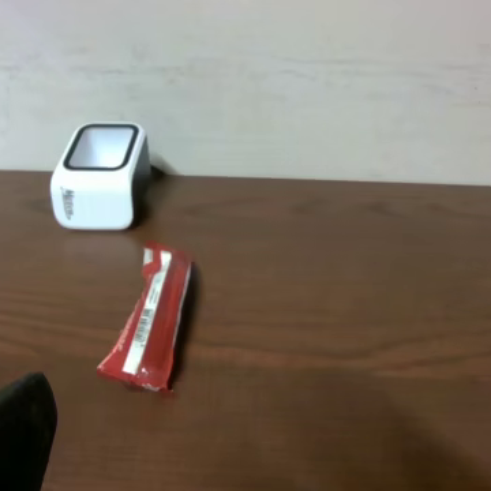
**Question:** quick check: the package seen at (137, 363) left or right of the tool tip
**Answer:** I'd say left.

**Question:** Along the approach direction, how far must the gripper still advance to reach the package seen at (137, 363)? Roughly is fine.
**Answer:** Looks like 6 inches.

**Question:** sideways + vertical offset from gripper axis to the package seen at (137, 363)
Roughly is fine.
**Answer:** The gripper should go 3 inches left and 5 inches down.

